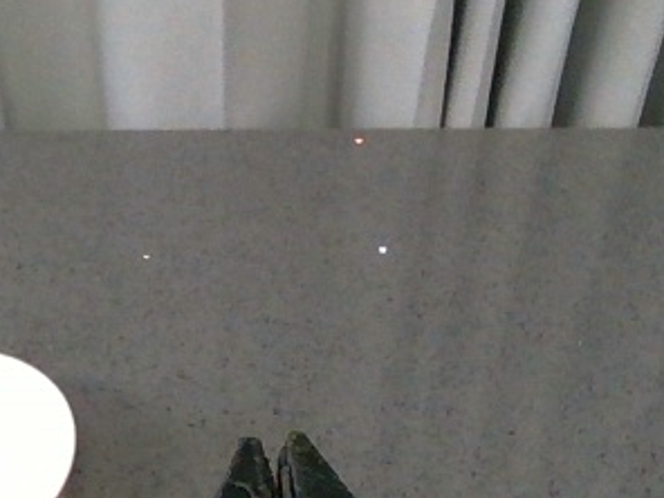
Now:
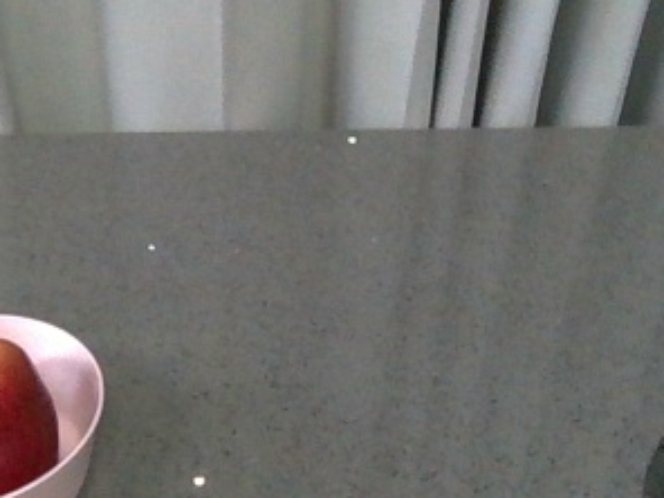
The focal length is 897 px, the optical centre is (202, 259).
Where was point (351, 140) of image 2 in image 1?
[358, 140]
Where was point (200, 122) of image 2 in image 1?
[199, 119]
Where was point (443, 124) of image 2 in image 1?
[455, 123]
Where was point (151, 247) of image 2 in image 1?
[146, 257]
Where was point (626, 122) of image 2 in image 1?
[649, 122]
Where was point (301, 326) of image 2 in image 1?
[305, 346]
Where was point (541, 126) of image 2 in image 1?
[559, 127]
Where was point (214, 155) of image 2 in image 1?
[213, 156]
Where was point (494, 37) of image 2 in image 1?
[510, 33]
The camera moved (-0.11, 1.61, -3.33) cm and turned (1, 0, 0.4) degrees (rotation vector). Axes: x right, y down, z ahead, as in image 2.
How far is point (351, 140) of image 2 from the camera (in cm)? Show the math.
Match in image 1: (358, 140)
Lens distortion: small
Without the rotation = (358, 140) rotated by (-1, 0, -0.4) degrees = (357, 155)
Parallax in y = 155 - 140 = 15 px
Pixels from centre = 155 - 259 = -104 px
Depth = (focal length * move down - pixels from centre * move ahead) / parallax = (897 * 1.61 - (-104) * (-3.33)) / 15 = (1444.17 - 346.32) / 15 = 1097.85 / 15 = 73.2 cm
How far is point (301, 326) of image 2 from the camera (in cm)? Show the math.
Match in image 1: (305, 346)
Lens distortion: small
Without the rotation = (305, 346) rotated by (-1, 0, -0.4) degrees = (306, 361)
Parallax in y = 361 - 326 = 35 px
Pixels from centre = 361 - 259 = 102 px
Depth = (focal length * move down - pixels from centre * move ahead) / parallax = (897 * 1.61 - 102 * (-3.33)) / 35 = (1444.17 - (-339.66)) / 35 = 1783.83 / 35 = 51.0 cm
